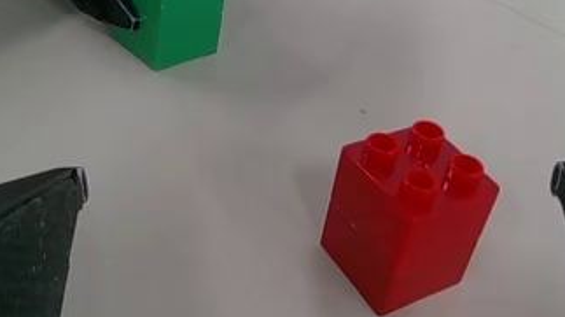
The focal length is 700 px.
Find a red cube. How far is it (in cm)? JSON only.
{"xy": [411, 205], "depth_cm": 17.1}
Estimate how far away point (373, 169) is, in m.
0.18
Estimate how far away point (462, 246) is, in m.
0.19
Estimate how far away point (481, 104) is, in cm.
28.3
